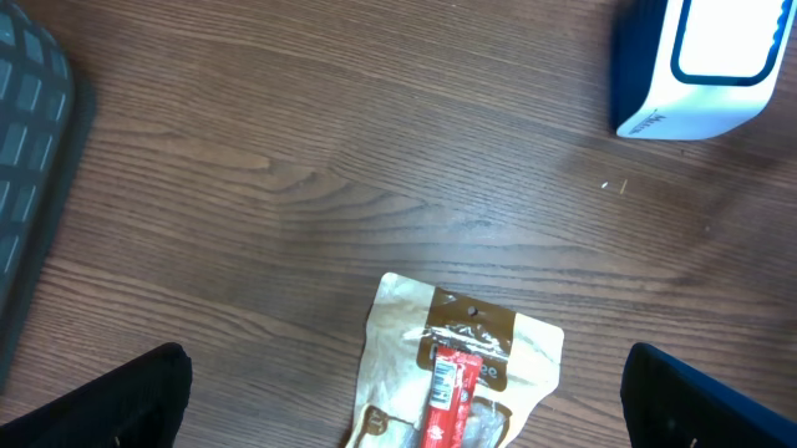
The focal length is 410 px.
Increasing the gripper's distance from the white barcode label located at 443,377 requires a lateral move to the left.
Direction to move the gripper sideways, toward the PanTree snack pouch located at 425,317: right.
